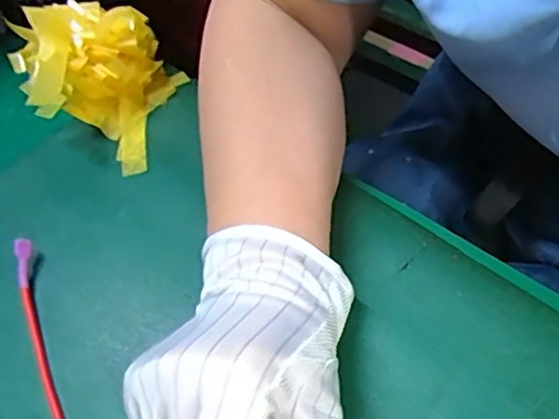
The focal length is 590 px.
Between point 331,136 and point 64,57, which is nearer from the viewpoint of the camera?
point 331,136

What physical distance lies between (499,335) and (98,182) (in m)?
0.265

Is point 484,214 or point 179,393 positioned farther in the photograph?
point 484,214

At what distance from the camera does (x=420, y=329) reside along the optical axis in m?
0.283

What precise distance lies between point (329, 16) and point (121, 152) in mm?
155

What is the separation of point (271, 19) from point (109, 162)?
0.457 feet

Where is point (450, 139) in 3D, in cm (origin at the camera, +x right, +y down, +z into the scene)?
(14.0, -5.6, 47.6)

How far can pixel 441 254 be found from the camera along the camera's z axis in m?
0.308

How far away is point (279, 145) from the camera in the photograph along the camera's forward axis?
0.317 m

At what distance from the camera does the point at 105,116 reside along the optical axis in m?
0.431

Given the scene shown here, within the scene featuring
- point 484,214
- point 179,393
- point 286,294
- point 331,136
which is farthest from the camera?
point 484,214

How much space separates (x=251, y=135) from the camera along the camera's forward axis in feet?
1.071

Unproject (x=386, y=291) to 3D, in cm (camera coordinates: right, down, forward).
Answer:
(5.6, 4.3, 30.4)

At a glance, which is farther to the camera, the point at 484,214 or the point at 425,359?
the point at 484,214

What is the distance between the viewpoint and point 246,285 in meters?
0.260

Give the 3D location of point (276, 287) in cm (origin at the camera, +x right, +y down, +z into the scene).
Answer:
(0.0, 3.4, 25.6)

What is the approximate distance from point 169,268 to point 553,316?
0.688ft

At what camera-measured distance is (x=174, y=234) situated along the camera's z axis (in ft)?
1.197

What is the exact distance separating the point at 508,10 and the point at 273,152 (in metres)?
0.130

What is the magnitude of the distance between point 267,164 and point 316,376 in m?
0.121

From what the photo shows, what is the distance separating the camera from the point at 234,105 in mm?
339

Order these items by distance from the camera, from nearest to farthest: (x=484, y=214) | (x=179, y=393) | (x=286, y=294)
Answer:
(x=179, y=393)
(x=286, y=294)
(x=484, y=214)

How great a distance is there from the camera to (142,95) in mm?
436
